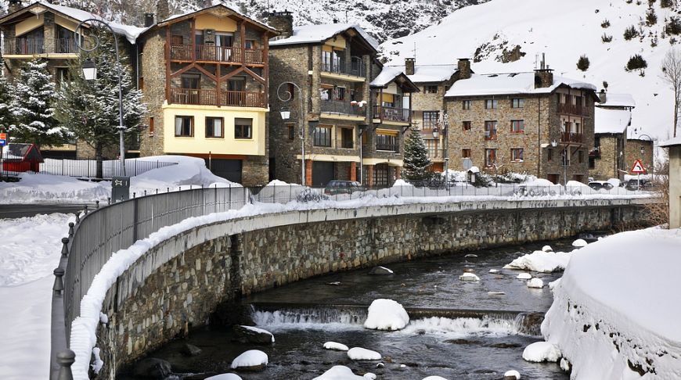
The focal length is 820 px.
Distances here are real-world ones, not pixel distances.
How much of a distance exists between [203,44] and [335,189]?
1899 centimetres

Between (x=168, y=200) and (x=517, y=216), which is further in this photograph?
(x=517, y=216)

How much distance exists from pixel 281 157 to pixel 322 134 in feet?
11.8

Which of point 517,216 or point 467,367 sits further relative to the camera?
point 517,216

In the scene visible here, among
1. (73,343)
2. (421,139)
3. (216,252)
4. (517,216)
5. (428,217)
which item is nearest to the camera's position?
(73,343)

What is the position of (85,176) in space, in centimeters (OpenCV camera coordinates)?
(-1263, -68, 4066)

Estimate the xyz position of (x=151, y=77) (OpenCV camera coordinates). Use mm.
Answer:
(-12102, -7191, 52500)

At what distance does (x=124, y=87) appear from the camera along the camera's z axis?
147 feet

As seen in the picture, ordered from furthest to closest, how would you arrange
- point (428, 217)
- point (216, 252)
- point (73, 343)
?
point (428, 217)
point (216, 252)
point (73, 343)

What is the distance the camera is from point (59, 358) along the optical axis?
5.49 metres

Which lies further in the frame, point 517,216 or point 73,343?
point 517,216

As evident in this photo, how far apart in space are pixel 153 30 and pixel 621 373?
42.4 m

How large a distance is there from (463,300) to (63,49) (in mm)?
36765

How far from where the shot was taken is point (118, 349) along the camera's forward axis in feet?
56.0

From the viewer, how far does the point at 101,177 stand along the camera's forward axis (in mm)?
40188

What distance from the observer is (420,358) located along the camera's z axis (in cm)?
2112

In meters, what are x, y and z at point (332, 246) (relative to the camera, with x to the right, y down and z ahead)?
(-0.37, 2.58, 37.34)

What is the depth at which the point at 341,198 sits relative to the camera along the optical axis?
120 feet

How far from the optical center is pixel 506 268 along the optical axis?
129 ft

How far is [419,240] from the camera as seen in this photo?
1786 inches

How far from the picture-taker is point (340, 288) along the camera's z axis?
3219cm

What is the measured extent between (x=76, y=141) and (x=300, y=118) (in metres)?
14.8

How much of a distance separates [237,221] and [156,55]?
90.1 ft
